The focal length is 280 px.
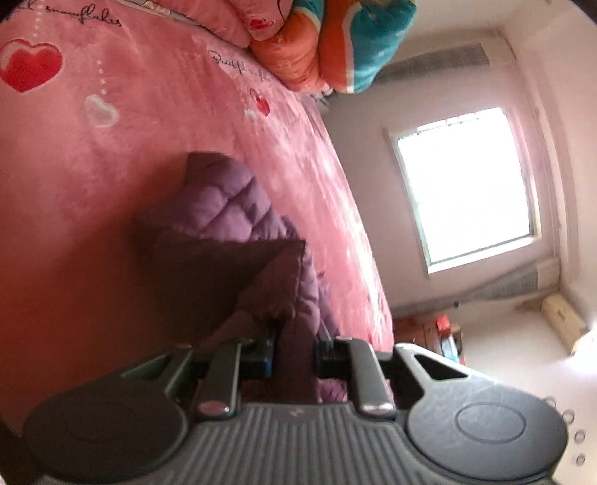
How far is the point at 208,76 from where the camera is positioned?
0.420 m

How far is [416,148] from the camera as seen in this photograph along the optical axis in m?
2.232

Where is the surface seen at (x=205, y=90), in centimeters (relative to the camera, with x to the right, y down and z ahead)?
(-16.1, -29.9, 40.4)

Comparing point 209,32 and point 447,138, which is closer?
point 209,32

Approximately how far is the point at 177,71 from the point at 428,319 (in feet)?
8.718

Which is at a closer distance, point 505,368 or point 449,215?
point 505,368

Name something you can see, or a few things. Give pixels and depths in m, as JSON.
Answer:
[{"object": "pink bedspread", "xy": [112, 156], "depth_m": 0.215}]

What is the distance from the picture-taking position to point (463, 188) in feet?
7.210

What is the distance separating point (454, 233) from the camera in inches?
92.39

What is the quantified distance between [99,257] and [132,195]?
78mm

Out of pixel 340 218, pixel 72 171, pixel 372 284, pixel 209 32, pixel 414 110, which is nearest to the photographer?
pixel 72 171

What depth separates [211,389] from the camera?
67 millimetres

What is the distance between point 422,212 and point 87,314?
8.677 feet

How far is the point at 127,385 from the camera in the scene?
6.1 cm

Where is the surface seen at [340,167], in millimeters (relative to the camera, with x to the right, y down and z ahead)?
(239, -514, 1455)

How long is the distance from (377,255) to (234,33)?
2.331 meters

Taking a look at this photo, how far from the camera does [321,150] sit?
3.654 ft

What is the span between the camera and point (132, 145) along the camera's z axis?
0.244 meters
